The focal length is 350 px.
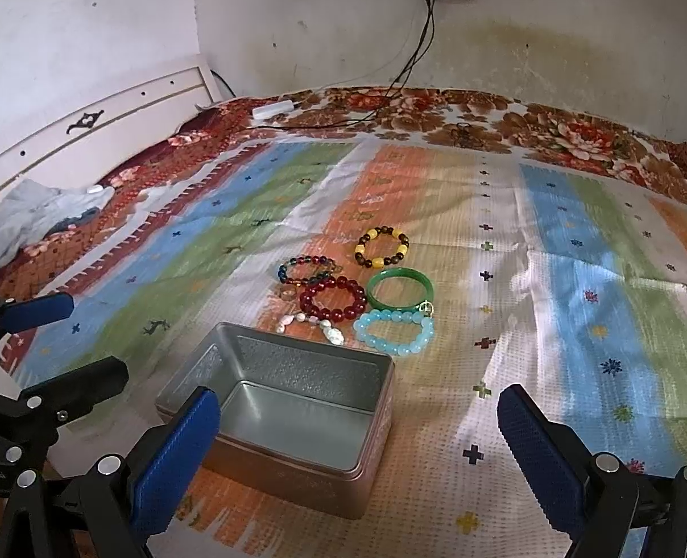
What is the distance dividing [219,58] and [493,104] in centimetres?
106.0

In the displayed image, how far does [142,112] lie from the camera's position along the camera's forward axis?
3.111ft

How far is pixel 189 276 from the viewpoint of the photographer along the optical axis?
0.424 meters

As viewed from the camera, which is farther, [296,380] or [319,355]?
[296,380]

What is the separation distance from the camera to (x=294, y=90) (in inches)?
45.74

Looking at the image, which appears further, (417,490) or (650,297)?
(650,297)

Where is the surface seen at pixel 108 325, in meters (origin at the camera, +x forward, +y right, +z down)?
(0.353, -0.287, 0.052)

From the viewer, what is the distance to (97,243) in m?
0.533

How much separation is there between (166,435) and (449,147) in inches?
32.86

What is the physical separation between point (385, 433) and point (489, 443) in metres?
0.079

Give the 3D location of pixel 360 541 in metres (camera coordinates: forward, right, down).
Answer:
(0.171, 0.008, 0.161)

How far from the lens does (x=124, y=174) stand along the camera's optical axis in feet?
2.568

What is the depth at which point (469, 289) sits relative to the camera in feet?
1.218

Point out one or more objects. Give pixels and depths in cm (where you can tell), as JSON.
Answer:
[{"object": "multicoloured string", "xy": [304, 269]}, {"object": "green bangle", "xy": [398, 290]}, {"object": "empty metal tin", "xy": [367, 380], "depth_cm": 23.8}, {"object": "headboard", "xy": [82, 129]}]

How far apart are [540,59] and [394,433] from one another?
44.20 inches

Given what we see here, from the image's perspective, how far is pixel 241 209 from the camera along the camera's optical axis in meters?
0.570

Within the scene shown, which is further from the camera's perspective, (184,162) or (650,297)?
(184,162)

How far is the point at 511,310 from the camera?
0.336m
